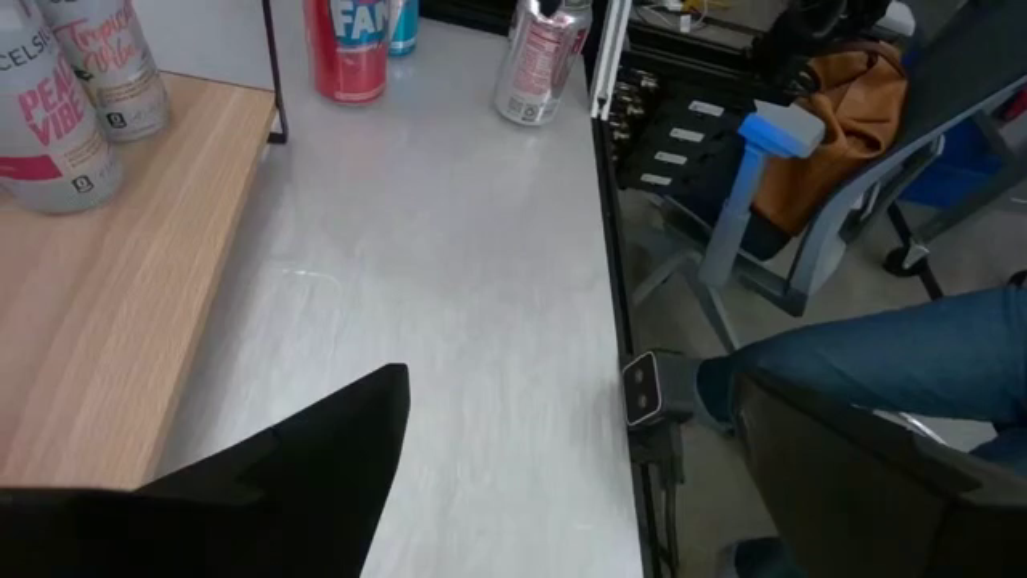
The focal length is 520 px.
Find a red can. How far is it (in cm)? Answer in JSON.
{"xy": [347, 23], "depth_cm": 39.3}
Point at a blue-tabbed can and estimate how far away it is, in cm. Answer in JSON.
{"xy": [408, 24], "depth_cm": 49.1}
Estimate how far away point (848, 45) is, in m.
1.01
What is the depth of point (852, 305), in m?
1.74
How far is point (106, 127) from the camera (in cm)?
31.3
